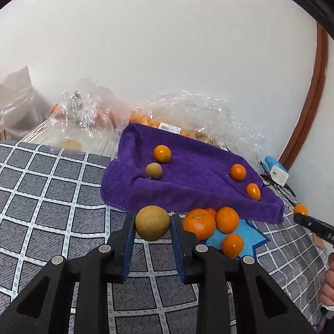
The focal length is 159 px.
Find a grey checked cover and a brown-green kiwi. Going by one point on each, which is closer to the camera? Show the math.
Grey checked cover: at (26, 205), depth ~ 13.7 cm
Brown-green kiwi: at (152, 222), depth ~ 10.6 cm
Comparison: 10.6 < 13.7
Closer: brown-green kiwi
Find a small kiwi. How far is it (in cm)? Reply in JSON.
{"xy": [154, 170], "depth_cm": 23.6}
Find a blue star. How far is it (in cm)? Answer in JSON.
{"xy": [247, 235], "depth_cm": 21.1}
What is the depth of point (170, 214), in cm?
20.0
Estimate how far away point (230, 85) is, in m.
0.424
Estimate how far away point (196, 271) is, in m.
0.067
